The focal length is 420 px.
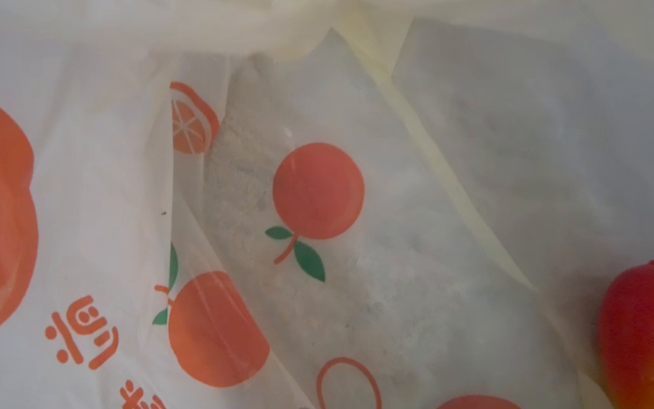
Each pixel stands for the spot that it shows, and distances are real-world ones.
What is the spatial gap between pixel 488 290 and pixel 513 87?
10.0 centimetres

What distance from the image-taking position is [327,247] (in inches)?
8.21

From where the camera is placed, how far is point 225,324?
0.192 meters

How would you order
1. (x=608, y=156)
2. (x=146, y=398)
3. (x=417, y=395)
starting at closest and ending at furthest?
(x=146, y=398)
(x=417, y=395)
(x=608, y=156)

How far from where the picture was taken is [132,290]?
0.184 m

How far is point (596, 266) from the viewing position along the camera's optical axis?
240mm

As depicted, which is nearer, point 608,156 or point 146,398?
point 146,398

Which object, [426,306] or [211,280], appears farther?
[426,306]

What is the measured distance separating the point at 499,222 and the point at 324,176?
0.090 metres

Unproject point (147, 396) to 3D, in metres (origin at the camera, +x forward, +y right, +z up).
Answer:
(0.180, -0.083, -0.082)

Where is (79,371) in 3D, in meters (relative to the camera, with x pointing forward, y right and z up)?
(0.174, -0.114, -0.072)

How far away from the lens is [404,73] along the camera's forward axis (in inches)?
9.02

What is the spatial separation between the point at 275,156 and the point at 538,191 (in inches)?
5.34

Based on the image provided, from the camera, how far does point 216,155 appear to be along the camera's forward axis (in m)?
0.200

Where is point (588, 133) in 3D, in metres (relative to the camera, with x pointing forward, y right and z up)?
(0.249, 0.133, 0.035)

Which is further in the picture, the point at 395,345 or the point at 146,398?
the point at 395,345

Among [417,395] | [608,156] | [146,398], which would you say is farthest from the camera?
[608,156]

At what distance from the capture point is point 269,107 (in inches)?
8.25

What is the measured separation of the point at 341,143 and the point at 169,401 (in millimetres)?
142

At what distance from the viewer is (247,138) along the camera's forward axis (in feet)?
0.673

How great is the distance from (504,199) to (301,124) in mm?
109

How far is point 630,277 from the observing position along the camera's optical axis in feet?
0.741
